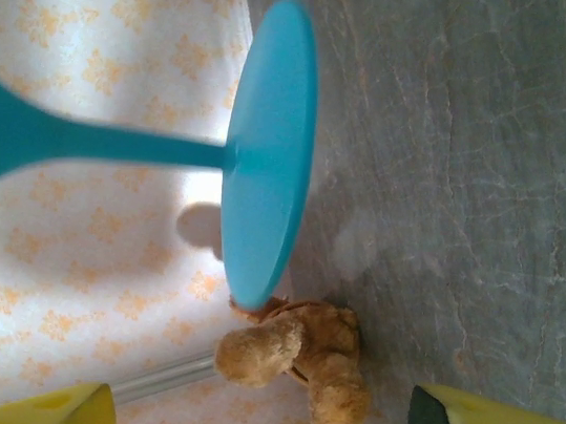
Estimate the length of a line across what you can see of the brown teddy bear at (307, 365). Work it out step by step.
Physical span ~ 15.1 cm
Opposite edges: (219, 341), (365, 382)
Span in pixels = sqrt((365 - 219)**2 + (382 - 341)**2) = 152 px
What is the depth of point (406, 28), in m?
0.274
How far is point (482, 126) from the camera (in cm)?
23.4
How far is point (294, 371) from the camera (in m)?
0.514
